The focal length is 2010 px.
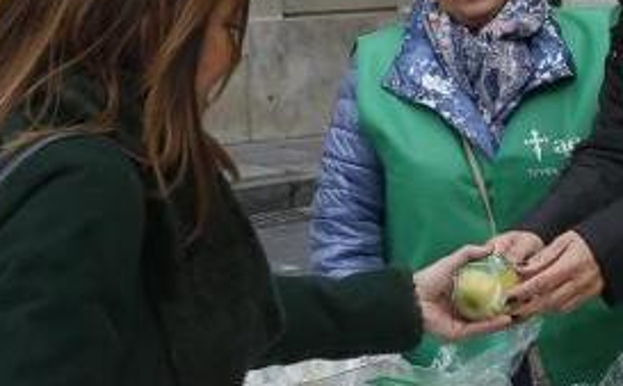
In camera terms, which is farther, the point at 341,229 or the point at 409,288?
the point at 341,229

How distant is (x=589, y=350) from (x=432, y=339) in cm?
50

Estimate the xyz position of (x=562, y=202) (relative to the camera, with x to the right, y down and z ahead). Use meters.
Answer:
(0.41, 0.01, 3.26)

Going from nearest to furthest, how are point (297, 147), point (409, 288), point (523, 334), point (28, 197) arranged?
1. point (28, 197)
2. point (409, 288)
3. point (523, 334)
4. point (297, 147)

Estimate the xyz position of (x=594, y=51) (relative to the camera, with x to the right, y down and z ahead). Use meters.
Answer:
(0.52, -0.26, 3.64)

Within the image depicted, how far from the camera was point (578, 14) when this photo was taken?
374cm

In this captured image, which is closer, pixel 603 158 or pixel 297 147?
pixel 603 158

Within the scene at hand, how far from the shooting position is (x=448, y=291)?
2.94 metres

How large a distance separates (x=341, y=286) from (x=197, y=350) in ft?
1.94

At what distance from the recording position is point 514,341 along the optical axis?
3228 mm

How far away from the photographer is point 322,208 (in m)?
3.63

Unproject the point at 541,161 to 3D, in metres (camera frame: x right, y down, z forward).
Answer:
(0.41, -0.06, 3.53)

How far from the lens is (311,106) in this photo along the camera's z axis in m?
13.3

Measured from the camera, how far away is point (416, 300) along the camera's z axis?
8.77ft

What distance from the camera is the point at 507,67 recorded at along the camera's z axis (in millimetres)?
3589

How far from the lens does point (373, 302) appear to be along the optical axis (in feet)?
8.62

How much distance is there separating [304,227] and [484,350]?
7626mm

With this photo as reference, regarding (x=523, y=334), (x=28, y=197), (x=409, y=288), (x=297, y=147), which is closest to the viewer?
(x=28, y=197)

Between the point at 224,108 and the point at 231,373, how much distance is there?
10595mm

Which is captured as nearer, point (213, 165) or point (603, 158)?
point (213, 165)

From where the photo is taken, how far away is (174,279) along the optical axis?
2.01m

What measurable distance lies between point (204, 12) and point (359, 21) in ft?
38.4

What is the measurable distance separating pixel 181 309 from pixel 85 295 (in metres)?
0.19
